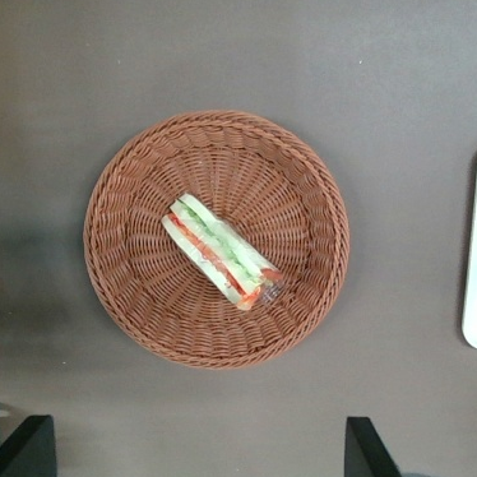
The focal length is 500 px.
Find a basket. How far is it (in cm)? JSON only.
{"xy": [147, 316], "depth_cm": 59.2}
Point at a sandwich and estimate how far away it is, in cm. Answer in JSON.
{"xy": [217, 253], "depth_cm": 50.9}
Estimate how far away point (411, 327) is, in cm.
63.2
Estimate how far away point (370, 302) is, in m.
0.623
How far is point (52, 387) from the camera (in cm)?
65.6
